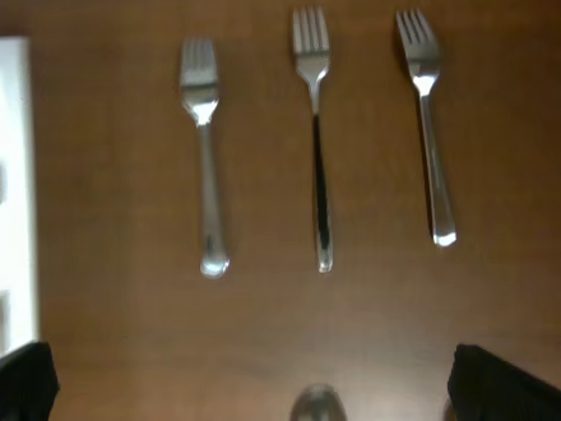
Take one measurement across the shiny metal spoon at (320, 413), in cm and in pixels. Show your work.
Physical span ≈ 4.1 cm
Opposite edges: (292, 413), (343, 413)
Apparent span = 343 − 292 = 51 px
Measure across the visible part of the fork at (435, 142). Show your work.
Physical span ≈ 18.8 cm
Opposite edges: (414, 10), (452, 242)
Apparent span = √((452 − 414)² + (242 − 10)²) = 235 px
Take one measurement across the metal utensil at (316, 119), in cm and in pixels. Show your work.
Physical span ≈ 21.0 cm
Opposite edges: (308, 8), (328, 271)
Apparent span = √((328 − 308)² + (271 − 8)²) = 264 px
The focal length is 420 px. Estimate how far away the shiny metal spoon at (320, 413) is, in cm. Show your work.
Distance = focal length × physical span / apparent span = 420 × 4.1 / 51 = 33.8 cm
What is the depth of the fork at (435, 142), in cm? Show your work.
Distance = focal length × physical span / apparent span = 420 × 18.8 / 235 = 33.6 cm
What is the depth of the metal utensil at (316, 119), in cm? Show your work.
Distance = focal length × physical span / apparent span = 420 × 21.0 / 264 = 33.4 cm
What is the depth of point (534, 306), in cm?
32.9
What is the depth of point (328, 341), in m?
0.328
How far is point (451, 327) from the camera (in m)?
0.328
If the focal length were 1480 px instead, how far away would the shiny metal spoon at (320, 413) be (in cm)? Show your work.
Distance = focal length × physical span / apparent span = 1480 × 4.1 / 51 = 119.0 cm
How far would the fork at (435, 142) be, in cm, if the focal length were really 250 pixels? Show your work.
Distance = focal length × physical span / apparent span = 250 × 18.8 / 235 = 20.0 cm
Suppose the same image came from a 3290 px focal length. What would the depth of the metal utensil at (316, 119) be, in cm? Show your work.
Distance = focal length × physical span / apparent span = 3290 × 21.0 / 264 = 261.7 cm
